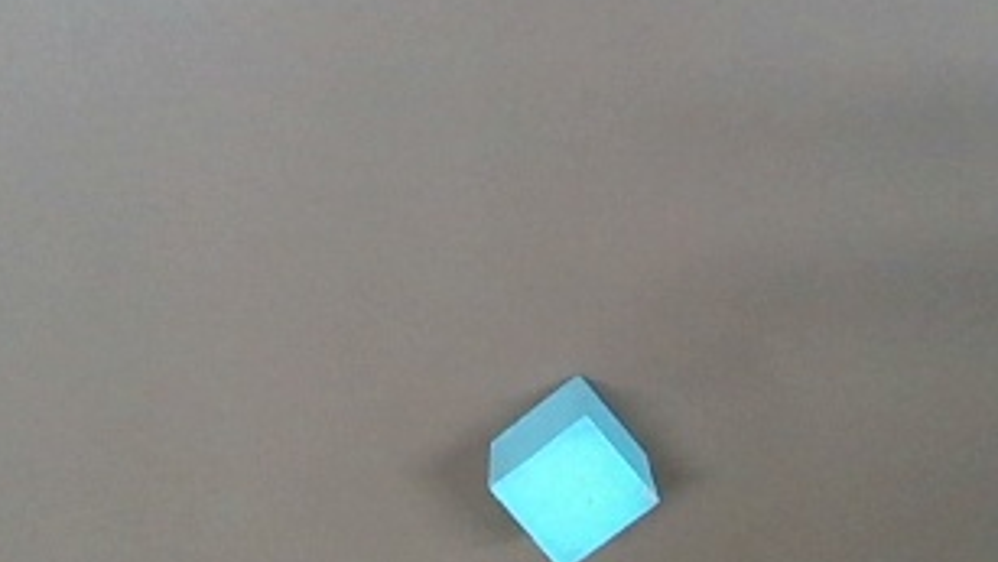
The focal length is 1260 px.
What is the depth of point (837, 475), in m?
0.674
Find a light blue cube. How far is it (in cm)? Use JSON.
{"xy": [570, 469], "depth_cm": 61.4}
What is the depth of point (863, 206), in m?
0.646
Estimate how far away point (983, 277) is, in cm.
65.1
